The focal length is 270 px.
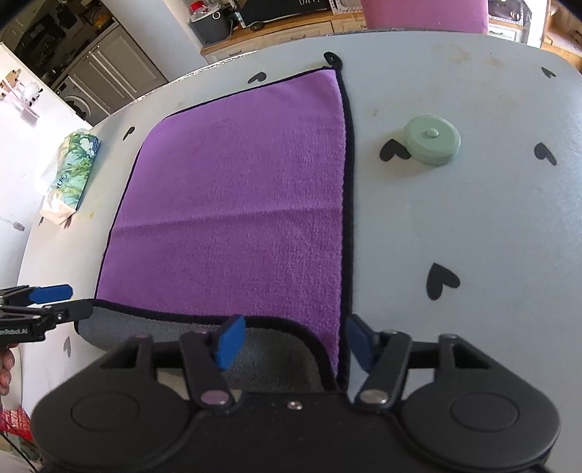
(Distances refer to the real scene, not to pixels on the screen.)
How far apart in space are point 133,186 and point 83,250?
131mm

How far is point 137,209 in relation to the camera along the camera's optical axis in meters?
0.279

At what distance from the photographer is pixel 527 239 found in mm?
149

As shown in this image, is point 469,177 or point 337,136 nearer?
point 469,177

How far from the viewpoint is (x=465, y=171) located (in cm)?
18.2

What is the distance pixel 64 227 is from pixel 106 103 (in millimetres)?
2594

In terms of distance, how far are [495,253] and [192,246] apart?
247 millimetres

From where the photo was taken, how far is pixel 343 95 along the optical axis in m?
0.240

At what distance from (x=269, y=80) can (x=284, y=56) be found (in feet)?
0.207

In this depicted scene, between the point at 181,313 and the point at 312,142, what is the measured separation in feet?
0.620

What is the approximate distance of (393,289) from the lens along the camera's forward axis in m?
0.173

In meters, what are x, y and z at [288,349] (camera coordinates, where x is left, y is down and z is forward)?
(0.005, 0.060, 0.161)

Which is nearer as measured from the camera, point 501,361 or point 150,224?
point 501,361

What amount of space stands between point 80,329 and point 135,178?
0.204 meters

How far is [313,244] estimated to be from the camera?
197 millimetres

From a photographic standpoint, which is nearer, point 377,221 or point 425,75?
point 377,221

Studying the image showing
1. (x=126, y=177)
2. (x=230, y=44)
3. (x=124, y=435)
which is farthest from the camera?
(x=230, y=44)

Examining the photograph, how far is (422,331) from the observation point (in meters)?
0.157

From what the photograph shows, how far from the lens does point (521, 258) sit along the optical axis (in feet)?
0.483

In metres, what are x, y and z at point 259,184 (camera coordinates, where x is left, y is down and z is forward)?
(0.033, -0.060, 0.231)

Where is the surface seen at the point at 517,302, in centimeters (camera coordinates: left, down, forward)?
(-15.3, 3.5, 13.9)

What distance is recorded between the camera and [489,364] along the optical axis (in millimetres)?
62

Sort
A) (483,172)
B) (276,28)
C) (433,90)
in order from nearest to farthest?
(483,172) → (433,90) → (276,28)
